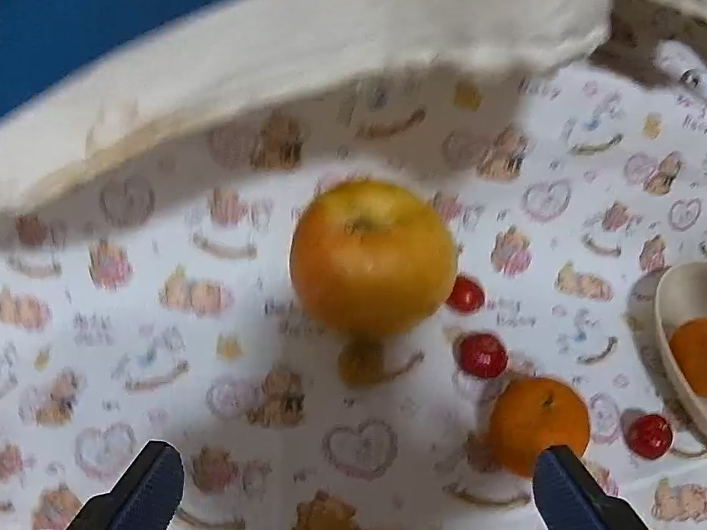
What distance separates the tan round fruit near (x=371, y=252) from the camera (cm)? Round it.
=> The depth is 21 cm.
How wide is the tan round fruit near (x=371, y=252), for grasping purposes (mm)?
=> About 83 mm, judging by the image.
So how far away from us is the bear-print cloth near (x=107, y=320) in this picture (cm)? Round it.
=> Close to 27 cm.
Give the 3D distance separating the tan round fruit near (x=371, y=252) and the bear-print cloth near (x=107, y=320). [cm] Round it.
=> Best guess: 18 cm.
